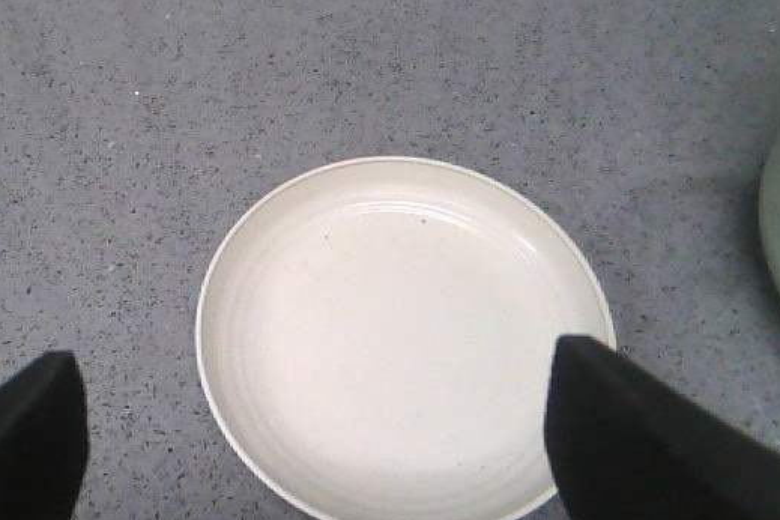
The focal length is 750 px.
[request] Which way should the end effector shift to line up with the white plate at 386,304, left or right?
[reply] Right, I think.
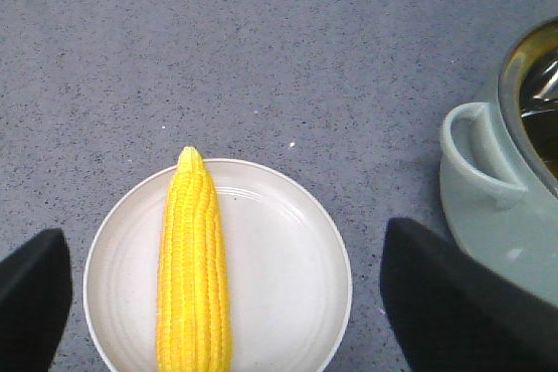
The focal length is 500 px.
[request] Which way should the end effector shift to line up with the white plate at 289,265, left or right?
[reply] Right, I think.
